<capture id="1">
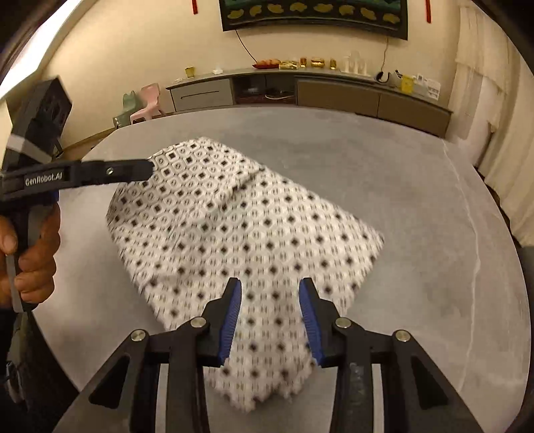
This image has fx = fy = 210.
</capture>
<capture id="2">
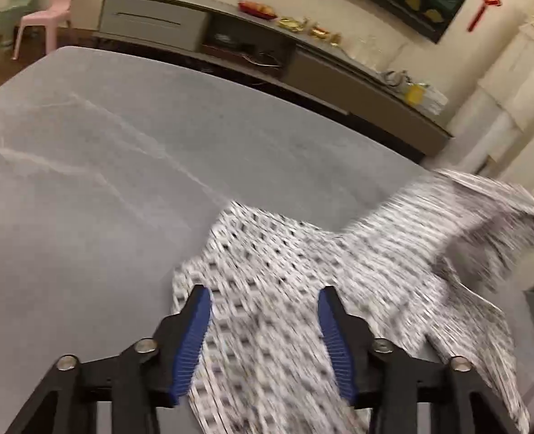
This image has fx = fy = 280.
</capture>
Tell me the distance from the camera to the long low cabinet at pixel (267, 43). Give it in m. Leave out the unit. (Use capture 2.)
1.47

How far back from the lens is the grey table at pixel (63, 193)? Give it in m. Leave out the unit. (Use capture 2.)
0.23

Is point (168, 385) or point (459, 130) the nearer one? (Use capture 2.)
point (168, 385)

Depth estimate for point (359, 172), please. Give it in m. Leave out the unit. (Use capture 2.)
0.47

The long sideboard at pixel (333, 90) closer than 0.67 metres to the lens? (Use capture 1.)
Nope.

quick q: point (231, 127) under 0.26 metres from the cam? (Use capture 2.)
Nope.

